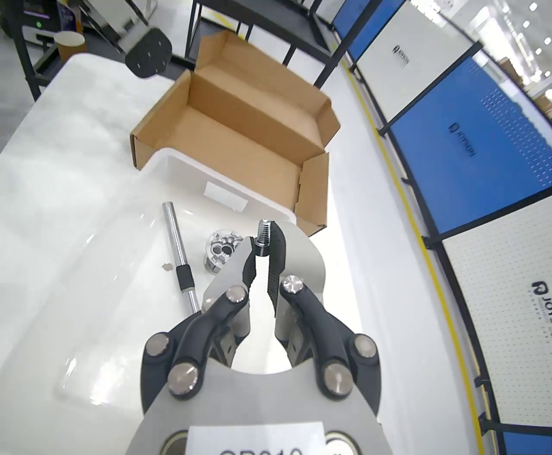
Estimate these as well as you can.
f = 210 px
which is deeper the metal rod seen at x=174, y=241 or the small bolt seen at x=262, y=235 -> The metal rod
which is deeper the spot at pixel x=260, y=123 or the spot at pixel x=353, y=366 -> The spot at pixel x=260, y=123
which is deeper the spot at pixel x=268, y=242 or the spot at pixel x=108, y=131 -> The spot at pixel x=108, y=131
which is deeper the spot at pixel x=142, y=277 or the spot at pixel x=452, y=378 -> The spot at pixel x=452, y=378
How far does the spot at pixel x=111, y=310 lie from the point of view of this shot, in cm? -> 22.9 centimetres
